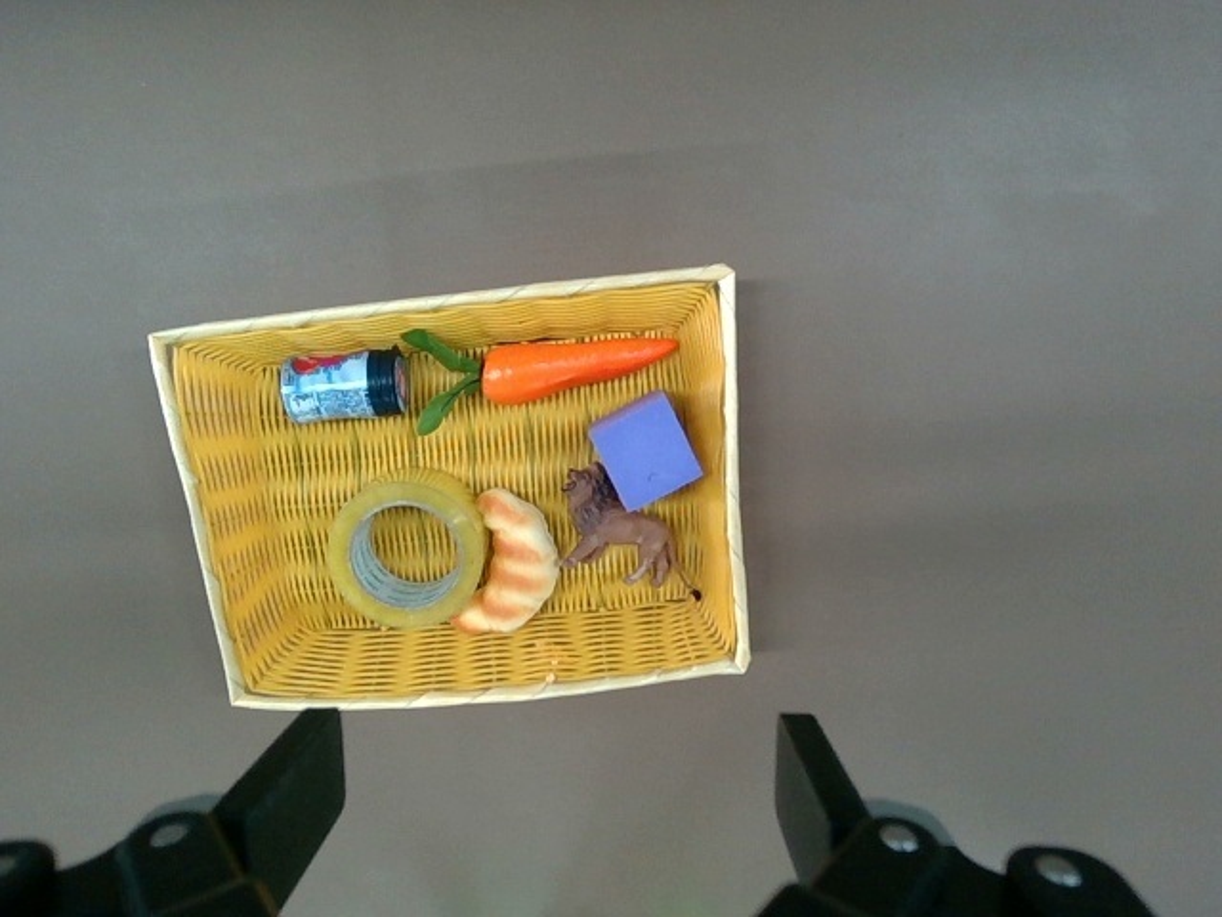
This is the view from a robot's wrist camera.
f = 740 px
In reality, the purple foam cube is 6 centimeters wide.
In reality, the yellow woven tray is 38 centimeters wide.
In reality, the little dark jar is 4 centimeters wide.
